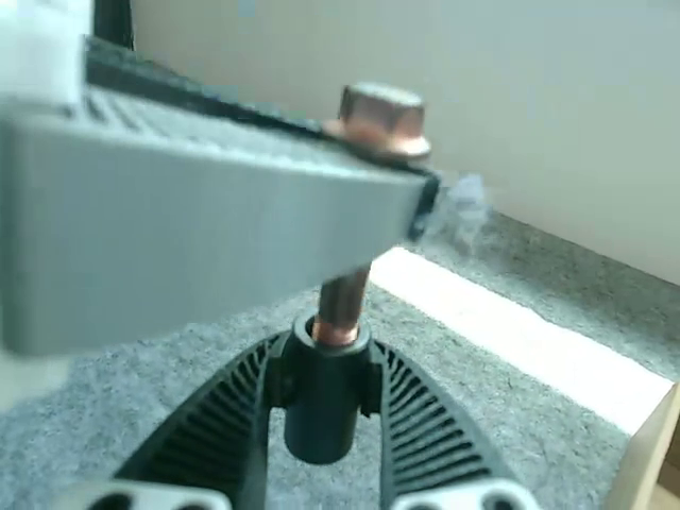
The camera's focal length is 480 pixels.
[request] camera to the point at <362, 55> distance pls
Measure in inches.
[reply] About 19.5 in from the camera.
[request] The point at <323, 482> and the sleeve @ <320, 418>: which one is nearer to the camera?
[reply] the sleeve @ <320, 418>
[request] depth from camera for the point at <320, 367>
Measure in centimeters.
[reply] The point at <320, 367> sits about 10.9 cm away.
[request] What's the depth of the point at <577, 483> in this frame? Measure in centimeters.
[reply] Approximately 24.2 cm.
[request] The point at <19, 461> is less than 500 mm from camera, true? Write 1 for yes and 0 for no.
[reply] 1
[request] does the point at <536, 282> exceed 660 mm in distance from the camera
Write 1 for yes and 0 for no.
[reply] 0
